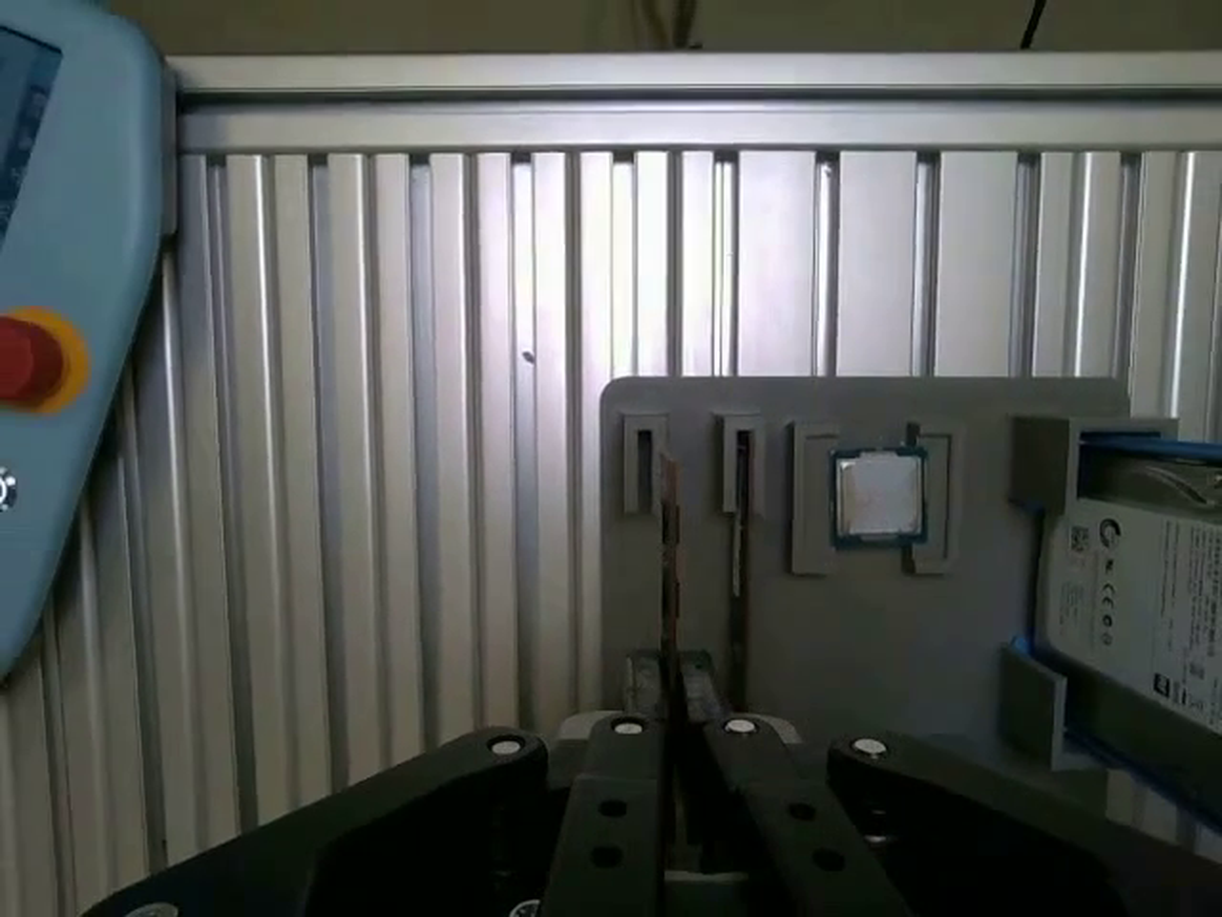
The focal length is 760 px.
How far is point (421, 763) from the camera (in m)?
0.102
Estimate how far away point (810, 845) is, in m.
0.079
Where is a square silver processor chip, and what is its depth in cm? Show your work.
Location: (881, 482)
Opposite edges: (879, 451), (879, 541)
Apparent span = 541 - 451 = 90 px
Physical span ~ 3.4 cm
Depth = focal length * physical span / apparent span = 760 * 3.4 / 90 = 28.7 cm
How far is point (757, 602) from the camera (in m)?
0.298
